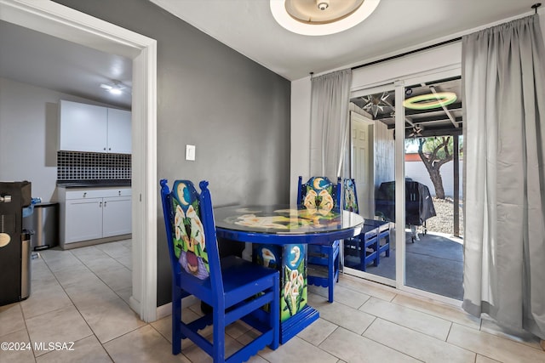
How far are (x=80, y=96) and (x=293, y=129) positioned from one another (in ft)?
11.5

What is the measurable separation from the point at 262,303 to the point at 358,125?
7.19 ft

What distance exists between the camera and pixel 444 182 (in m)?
2.24

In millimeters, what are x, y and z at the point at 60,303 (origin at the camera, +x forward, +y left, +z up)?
(2037, 1750, -1014)

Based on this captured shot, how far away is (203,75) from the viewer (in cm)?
217

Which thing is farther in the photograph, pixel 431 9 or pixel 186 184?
pixel 431 9

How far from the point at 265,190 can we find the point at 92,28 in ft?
6.53

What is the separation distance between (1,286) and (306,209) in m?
2.58

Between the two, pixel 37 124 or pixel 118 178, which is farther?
pixel 118 178

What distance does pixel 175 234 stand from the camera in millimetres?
1406

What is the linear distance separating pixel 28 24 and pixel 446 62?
2.99m

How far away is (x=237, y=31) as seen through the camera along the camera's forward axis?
7.00 ft

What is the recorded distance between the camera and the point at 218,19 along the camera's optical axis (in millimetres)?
1982

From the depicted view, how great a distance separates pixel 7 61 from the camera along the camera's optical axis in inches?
111

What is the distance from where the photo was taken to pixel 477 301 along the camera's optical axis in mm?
1869

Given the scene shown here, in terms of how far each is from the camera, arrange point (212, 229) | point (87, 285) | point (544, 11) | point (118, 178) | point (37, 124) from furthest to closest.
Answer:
point (118, 178), point (37, 124), point (87, 285), point (544, 11), point (212, 229)

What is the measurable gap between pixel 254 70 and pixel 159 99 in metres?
1.22

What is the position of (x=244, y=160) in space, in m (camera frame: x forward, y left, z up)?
(2.60, 0.29, 0.23)

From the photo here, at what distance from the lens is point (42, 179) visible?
3.64 meters

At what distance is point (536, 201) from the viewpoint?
1.64 metres

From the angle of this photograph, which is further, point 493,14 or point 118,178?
point 118,178

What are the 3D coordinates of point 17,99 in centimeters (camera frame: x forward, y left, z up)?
(341, 353, 114)

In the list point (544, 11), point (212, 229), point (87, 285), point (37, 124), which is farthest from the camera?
point (37, 124)
